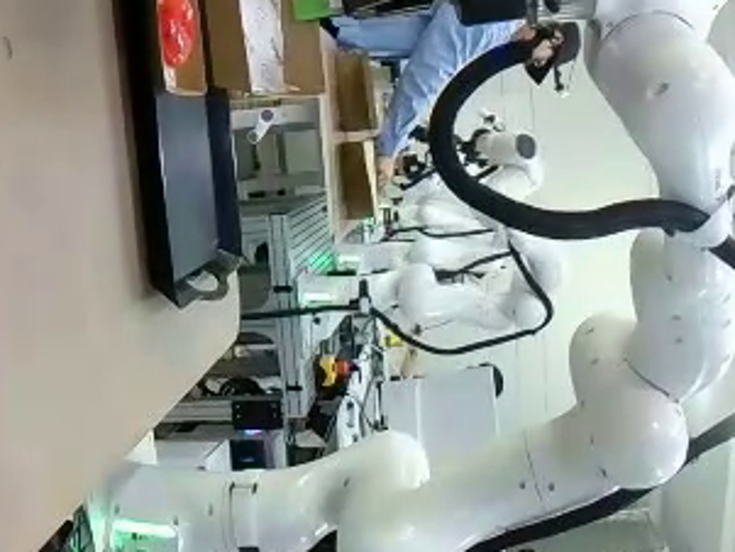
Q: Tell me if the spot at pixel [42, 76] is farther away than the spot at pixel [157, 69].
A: No
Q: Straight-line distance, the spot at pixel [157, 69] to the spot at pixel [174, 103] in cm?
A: Around 10.1 cm.
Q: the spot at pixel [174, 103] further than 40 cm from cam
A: Yes
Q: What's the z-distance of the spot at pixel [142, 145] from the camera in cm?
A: The depth is 83.5 cm.
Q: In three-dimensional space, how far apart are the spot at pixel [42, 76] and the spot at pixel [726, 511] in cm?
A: Around 457.9 cm.
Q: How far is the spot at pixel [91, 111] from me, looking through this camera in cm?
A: Its depth is about 73.8 cm.
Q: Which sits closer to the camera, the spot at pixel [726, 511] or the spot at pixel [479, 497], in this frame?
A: The nearer one is the spot at pixel [479, 497].
